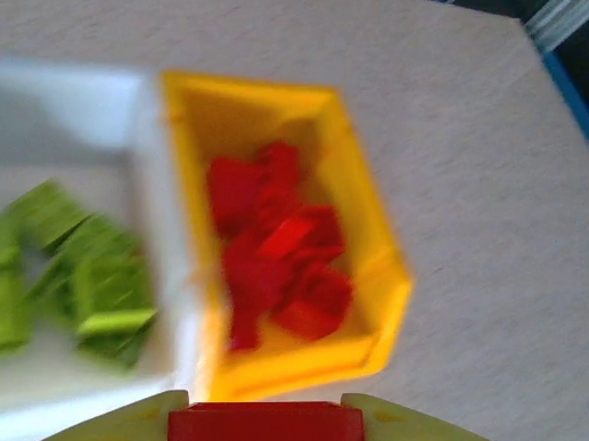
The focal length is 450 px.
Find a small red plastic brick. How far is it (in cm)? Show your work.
Position in the image: (315, 308)
Endpoints: (297, 333), (339, 272)
Span in the image = sqrt((339 - 297)**2 + (333 - 272)**2) = 74 px
Real span ~ 4.5 cm
Depth = focal length * real span / span in the image = 450 * 4.5 / 74 = 27.4 cm
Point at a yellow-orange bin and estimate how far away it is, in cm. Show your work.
Position in the image: (219, 116)
Endpoints: (275, 84), (312, 385)
Span in the image = sqrt((312 - 275)**2 + (385 - 84)**2) = 303 px
Real span ~ 18.0 cm
Depth = focal length * real span / span in the image = 450 * 18.0 / 303 = 26.7 cm
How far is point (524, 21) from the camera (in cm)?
61.3
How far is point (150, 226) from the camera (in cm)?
23.8
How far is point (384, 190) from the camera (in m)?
0.380
